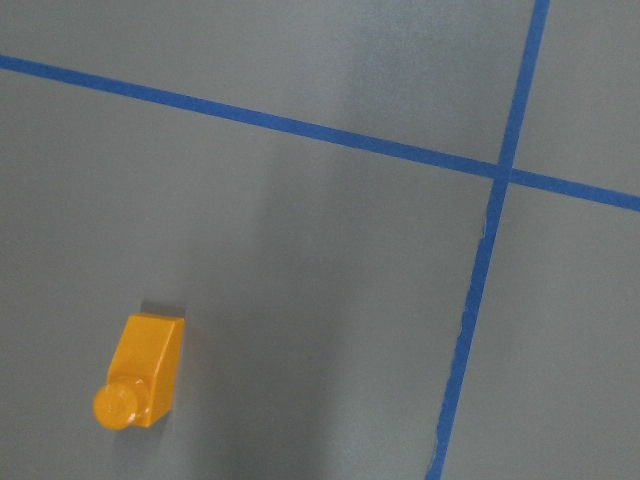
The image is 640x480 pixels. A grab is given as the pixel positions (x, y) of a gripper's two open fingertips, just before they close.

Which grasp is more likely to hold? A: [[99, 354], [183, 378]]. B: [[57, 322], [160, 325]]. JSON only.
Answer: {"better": "A", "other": "slips"}

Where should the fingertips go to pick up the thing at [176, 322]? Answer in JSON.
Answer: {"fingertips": [[100, 360], [181, 374]]}

